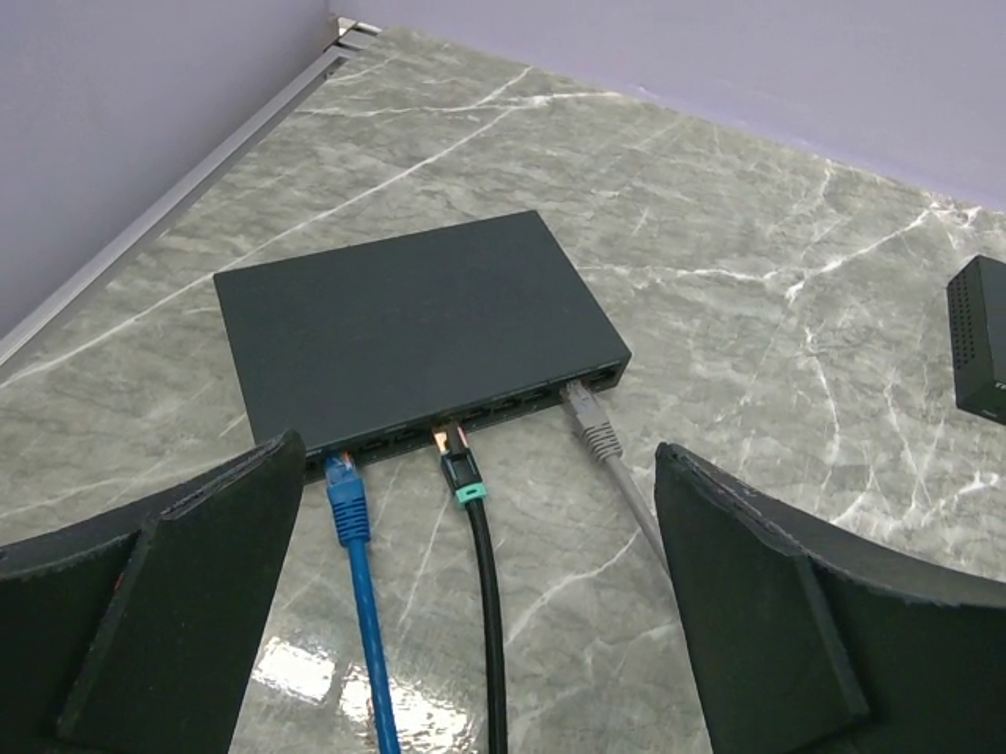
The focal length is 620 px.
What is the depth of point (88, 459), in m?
0.24
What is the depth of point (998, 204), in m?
0.42
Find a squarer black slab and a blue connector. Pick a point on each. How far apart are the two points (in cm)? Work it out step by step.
Squarer black slab: at (368, 344), depth ~ 25.6 cm
Blue connector: at (343, 486), depth ~ 22.6 cm
Gap in the image plane ~ 5.4 cm
Depth gap = 25.6 - 22.6 = 3.0 cm
Straight-line distance = sqrt(gap in the image plane**2 + depth gap**2) = sqrt(5.4**2 + 3.0**2) = 6.2 cm
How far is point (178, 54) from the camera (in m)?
0.35
